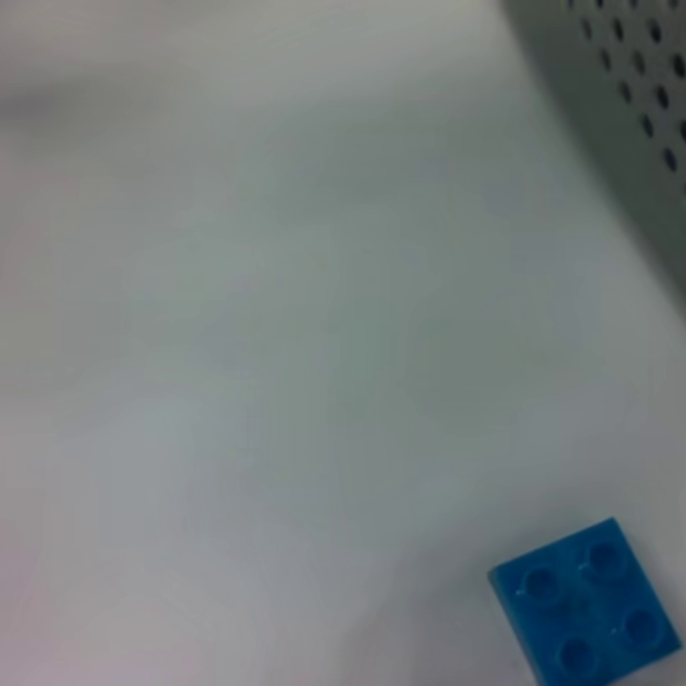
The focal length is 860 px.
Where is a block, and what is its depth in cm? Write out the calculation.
Pixel: (585, 600)
Opposite edges: (520, 641), (647, 580)
Apparent span = √((647 − 520)² + (641 − 580)²) = 141 px
Physical span ≈ 3.2 cm
Distance from the camera = focal length × physical span / apparent span = 860 × 3.2 / 141 = 19.5 cm
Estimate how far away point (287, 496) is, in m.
0.216
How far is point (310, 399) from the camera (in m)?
0.225
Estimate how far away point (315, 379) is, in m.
0.227
